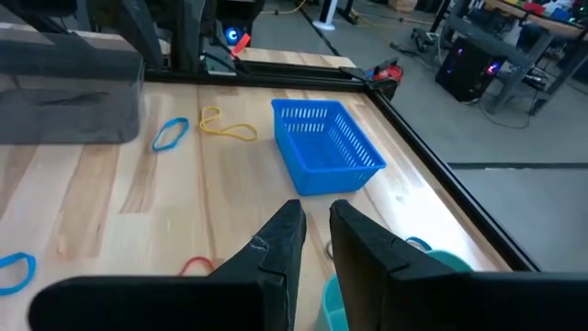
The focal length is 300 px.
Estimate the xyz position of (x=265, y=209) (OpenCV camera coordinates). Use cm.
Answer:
(-3.1, 5.3, 35.1)

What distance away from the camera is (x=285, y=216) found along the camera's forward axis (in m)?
0.088

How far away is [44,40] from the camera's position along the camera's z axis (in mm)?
409

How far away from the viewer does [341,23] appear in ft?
13.553

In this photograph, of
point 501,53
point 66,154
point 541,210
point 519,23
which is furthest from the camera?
point 519,23

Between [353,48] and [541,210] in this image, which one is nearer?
[541,210]

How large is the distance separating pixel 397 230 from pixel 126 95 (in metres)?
0.360

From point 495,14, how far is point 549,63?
987 millimetres

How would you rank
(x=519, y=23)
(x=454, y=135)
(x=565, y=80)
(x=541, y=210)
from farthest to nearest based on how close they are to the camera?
(x=565, y=80)
(x=519, y=23)
(x=454, y=135)
(x=541, y=210)

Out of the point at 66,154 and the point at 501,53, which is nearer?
the point at 66,154

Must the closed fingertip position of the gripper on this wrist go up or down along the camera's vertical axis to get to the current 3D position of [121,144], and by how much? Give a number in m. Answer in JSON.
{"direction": "up", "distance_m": 0.043}

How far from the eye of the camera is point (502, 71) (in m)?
2.993

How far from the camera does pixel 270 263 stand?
6.2 cm

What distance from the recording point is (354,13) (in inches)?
172.47

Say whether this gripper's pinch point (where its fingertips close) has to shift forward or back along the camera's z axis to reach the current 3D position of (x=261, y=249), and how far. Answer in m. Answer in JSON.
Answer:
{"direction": "back", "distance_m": 0.041}

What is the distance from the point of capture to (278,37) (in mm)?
3202

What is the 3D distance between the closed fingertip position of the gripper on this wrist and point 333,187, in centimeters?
26.9

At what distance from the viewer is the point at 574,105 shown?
3.485 metres

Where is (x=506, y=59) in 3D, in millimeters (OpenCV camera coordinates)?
(1970, -960, 2712)

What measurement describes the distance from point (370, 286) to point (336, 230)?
27mm

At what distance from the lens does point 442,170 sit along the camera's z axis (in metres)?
0.459

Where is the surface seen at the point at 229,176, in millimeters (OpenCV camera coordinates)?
(-79, 15, 378)

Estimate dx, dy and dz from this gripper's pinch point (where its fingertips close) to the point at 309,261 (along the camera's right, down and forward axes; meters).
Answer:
(0.007, 0.083, 0.202)

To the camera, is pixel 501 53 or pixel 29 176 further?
pixel 501 53

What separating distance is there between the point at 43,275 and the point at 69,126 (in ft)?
0.572

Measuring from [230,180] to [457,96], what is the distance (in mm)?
3225

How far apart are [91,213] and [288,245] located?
30.6 cm
